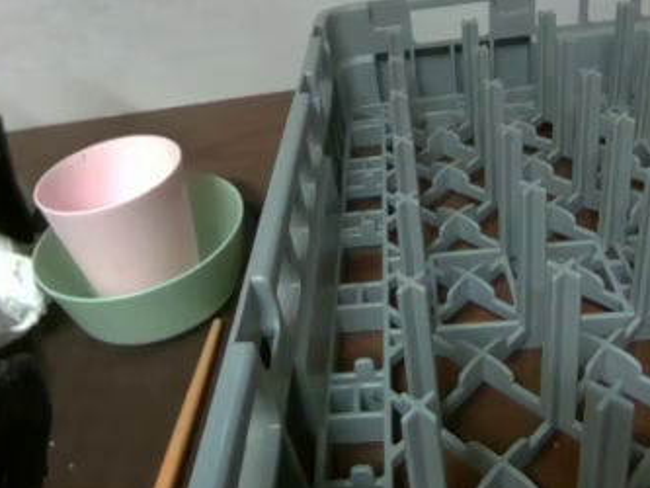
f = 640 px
1. In reach or out of reach: with a 0.1 m straight-line reach from the fingertips, is the green bowl seen at (143, 317) within reach?
no
2. which way from the pink cup is the gripper in the image, left or right?
right
3. With respect to the image's vertical axis, is the pink cup displaced down or up from the green bowl seen at (143, 317)?
up
4. Would the fingertips overshoot the pink cup if the gripper advanced 0.1 m?
no
